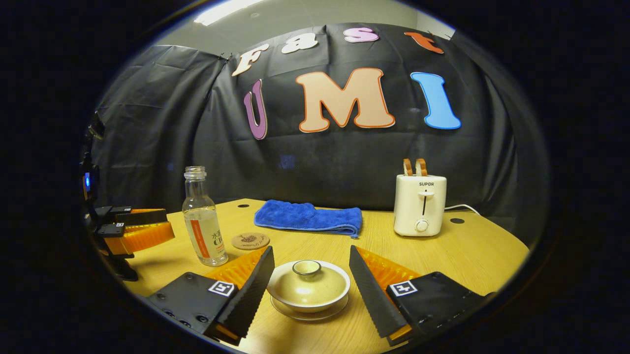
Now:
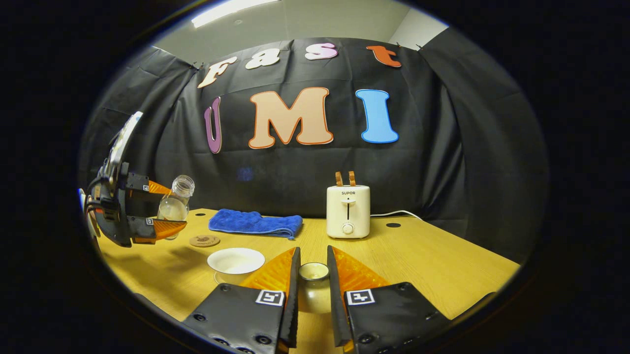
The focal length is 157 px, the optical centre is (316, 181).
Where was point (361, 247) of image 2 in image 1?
[433, 247]
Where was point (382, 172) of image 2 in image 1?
[446, 161]
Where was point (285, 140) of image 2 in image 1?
[341, 123]
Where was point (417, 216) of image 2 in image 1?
[476, 211]
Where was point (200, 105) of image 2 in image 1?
[238, 92]
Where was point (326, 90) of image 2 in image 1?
[379, 71]
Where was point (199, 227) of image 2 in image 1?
[243, 222]
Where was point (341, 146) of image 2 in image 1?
[403, 130]
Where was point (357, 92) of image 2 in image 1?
[412, 75]
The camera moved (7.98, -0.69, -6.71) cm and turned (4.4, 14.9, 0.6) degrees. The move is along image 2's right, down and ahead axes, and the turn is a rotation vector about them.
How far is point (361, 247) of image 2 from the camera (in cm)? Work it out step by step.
Match in image 1: (433, 247)
Lens distortion: too large to triangulate
Depth by eye ≈ 36.4 cm
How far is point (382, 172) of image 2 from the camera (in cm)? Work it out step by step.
Match in image 1: (446, 161)
Lens distortion: too large to triangulate
Depth by eye ≈ 62.4 cm
